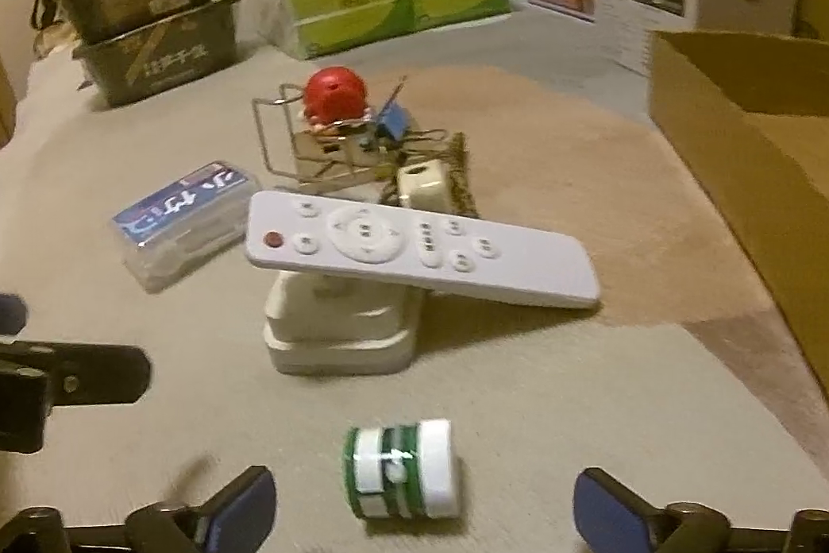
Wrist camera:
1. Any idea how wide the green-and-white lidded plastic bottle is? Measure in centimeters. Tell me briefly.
Approximately 3.5 cm.
